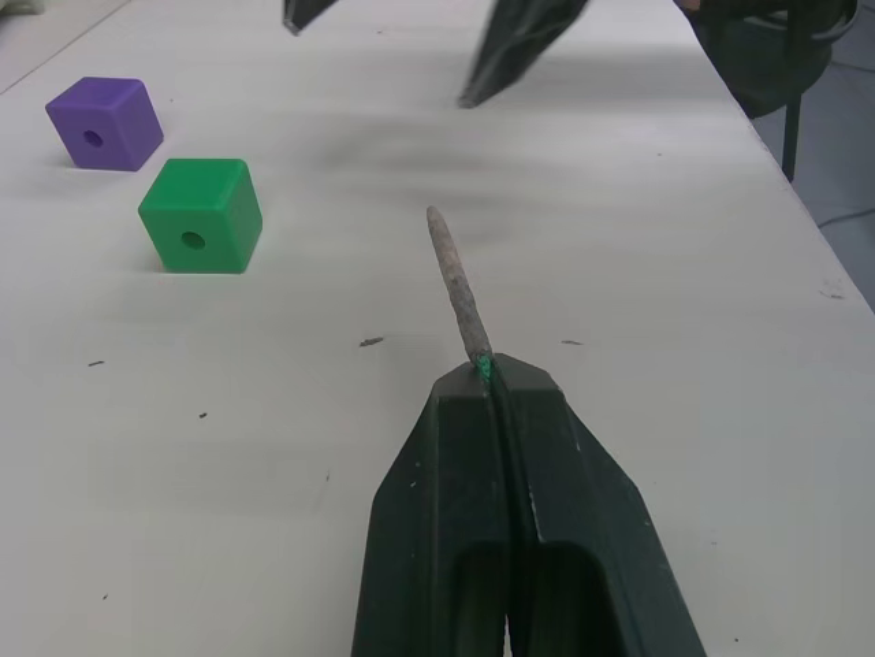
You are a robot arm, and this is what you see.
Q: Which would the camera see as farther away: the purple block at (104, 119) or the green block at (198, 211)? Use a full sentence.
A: Of the two, the purple block at (104, 119) and the green block at (198, 211), the farther is the purple block.
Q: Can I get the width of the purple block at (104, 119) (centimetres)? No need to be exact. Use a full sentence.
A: The true width of the purple block at (104, 119) is 4 centimetres.
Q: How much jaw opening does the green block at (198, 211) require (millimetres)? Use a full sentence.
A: Edge to edge, the green block at (198, 211) spans 40 millimetres.
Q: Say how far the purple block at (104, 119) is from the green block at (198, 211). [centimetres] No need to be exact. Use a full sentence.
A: The estimated distance from the green block at (198, 211) to the purple block at (104, 119) is 9 centimetres.
